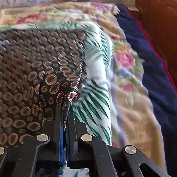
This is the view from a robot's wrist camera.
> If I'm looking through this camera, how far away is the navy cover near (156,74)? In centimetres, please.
62.7 cm
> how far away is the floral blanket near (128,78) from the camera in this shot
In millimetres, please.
605 mm
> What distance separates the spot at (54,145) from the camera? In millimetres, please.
77 mm
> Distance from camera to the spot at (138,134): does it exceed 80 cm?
No
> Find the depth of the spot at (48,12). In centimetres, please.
101.2 cm
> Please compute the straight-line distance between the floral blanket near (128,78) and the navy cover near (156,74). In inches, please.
6.0 in
